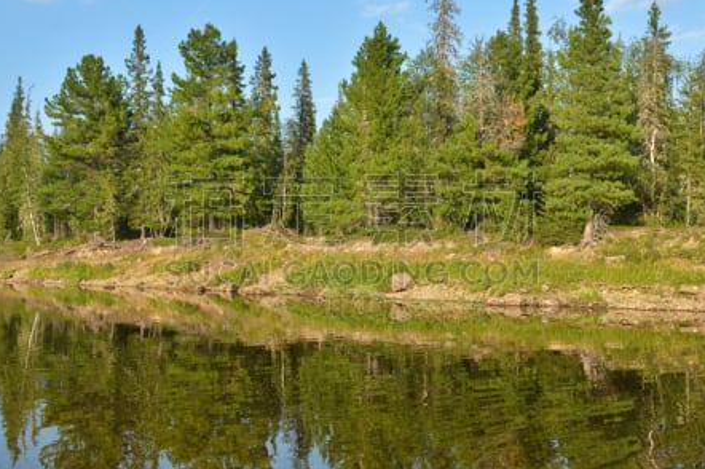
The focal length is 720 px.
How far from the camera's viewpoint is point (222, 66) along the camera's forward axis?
64420mm

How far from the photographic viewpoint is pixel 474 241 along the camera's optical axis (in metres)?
51.3

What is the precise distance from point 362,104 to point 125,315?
2535 cm

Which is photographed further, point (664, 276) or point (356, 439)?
point (664, 276)

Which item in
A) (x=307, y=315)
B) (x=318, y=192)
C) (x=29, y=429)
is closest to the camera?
(x=29, y=429)

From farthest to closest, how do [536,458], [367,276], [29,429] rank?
[367,276] > [29,429] > [536,458]

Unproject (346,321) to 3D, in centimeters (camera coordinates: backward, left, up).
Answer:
(-3827, 30, -464)

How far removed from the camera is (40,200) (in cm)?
7535

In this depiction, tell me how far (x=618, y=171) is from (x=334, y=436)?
113 feet

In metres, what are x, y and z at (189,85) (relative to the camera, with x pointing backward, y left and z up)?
(-63.17, 14.46, 13.19)

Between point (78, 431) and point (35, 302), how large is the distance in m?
36.5

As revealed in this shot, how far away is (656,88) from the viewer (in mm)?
54328

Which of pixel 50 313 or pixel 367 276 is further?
pixel 367 276

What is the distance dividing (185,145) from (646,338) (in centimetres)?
4364

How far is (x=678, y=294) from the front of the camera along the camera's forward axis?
133ft

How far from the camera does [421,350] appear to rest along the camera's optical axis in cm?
2855

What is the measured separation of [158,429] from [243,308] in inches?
1106

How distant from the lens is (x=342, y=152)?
62192 mm

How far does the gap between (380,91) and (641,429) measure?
42456 mm

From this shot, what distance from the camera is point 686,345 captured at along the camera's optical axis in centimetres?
2864

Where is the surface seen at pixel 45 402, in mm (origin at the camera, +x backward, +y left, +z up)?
(-20340, 8734, -4783)

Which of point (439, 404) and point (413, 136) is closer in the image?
point (439, 404)

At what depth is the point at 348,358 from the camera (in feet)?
88.5
